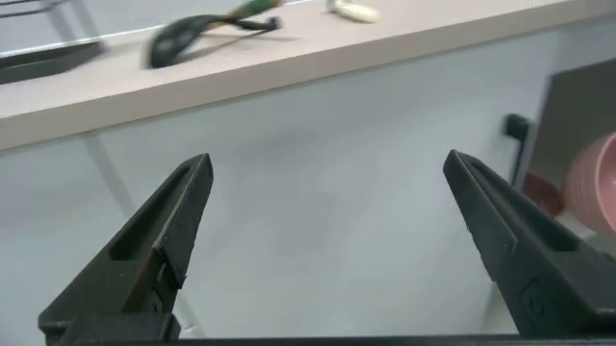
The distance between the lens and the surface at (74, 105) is 0.174 metres.
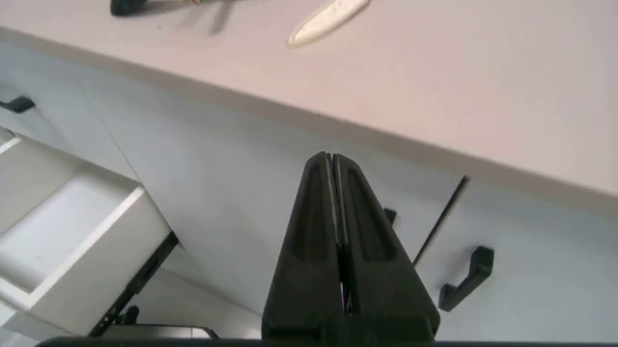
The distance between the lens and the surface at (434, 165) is 0.221 metres.
